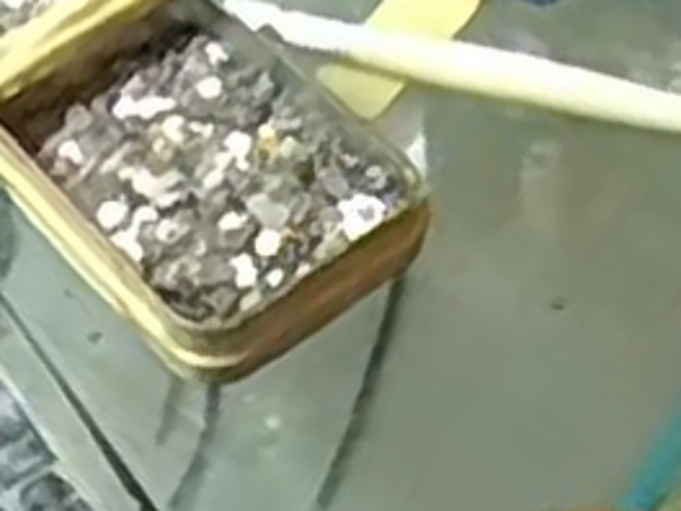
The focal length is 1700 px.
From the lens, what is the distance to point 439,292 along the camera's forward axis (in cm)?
50.3

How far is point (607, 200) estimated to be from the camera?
1.602 feet

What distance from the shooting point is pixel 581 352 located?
50.0cm

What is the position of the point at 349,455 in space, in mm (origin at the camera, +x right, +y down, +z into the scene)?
(3, 59, 506)

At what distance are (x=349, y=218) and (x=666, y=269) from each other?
17.0 cm

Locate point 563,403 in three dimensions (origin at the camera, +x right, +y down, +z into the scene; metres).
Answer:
(0.065, 0.043, 0.502)

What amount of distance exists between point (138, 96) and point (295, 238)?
0.193 feet

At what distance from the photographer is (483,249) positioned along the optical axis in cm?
50.0

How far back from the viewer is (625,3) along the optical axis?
2.084 feet

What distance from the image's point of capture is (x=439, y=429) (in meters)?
0.506

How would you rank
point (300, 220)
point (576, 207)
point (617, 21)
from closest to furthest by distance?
point (300, 220)
point (576, 207)
point (617, 21)

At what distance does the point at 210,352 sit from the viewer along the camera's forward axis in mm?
324

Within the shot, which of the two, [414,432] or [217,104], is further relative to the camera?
[414,432]

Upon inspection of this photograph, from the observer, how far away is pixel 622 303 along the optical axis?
496mm

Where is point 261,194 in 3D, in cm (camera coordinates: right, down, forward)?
(-1.6, -1.2, 35.1)

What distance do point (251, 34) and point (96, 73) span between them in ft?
0.119

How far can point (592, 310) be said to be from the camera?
1.634ft

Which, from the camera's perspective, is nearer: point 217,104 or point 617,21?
point 217,104

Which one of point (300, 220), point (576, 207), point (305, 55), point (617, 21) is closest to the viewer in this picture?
point (300, 220)

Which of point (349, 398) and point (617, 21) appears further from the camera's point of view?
point (617, 21)

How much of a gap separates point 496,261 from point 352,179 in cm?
15.2

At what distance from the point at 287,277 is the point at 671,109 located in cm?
9.0

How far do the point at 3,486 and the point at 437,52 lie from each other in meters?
0.136
